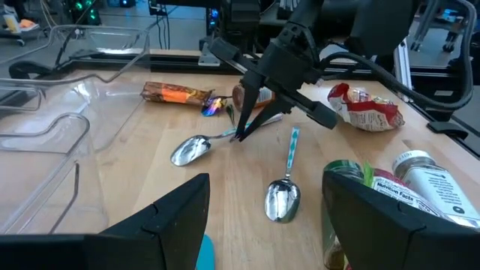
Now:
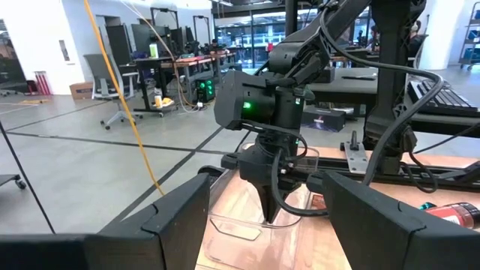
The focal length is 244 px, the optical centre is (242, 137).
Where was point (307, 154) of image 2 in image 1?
[162, 54]
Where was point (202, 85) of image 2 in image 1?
[79, 5]
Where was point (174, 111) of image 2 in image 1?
[42, 38]
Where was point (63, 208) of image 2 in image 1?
out of view
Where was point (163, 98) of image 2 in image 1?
[19, 20]
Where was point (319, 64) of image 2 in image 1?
moved
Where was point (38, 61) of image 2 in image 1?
out of view
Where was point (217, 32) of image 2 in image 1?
out of view
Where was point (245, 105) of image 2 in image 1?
out of view
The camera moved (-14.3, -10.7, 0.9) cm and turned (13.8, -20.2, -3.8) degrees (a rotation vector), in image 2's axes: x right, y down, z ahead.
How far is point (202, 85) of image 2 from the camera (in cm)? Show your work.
Match in image 1: (79, 5)
Lens distortion: small
Corrected for the turn = (79, 5) rotated by (-13.8, 20.2, 3.8) degrees = (197, 80)
Parallax in x = 197 - 202 = -5 px, too small to triangulate
Depth by eye: about 463.8 cm
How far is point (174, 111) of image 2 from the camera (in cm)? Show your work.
Match in image 1: (42, 38)
Lens distortion: small
Corrected for the turn = (42, 38) rotated by (-13.8, 20.2, 3.8) degrees = (168, 105)
Parallax in x = 168 - 174 = -6 px, too small to triangulate
Depth by eye: about 430.7 cm
